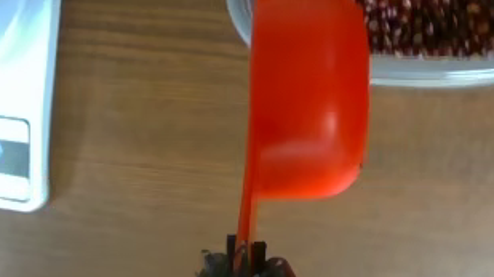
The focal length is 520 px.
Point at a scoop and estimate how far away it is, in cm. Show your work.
Position in the image: (309, 50)
Opposite edges: (249, 114), (367, 123)
Apparent span = sqrt((367 - 249)**2 + (123 - 114)**2) = 118 px
Physical span ~ 2.6 cm
Distance from the camera = focal length * physical span / apparent span = 520 * 2.6 / 118 = 11.5 cm
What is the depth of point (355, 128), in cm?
11.0
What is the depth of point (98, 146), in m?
0.35
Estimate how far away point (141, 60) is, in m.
0.34
